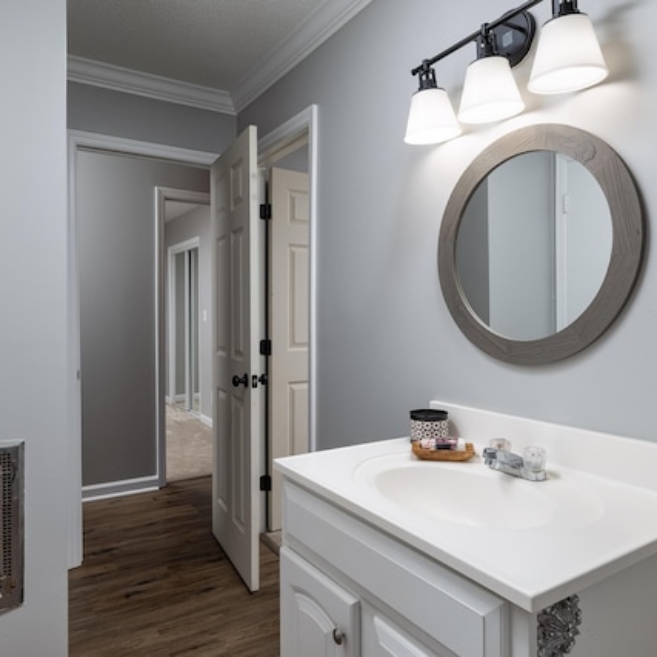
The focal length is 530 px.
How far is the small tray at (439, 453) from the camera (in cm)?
133.8
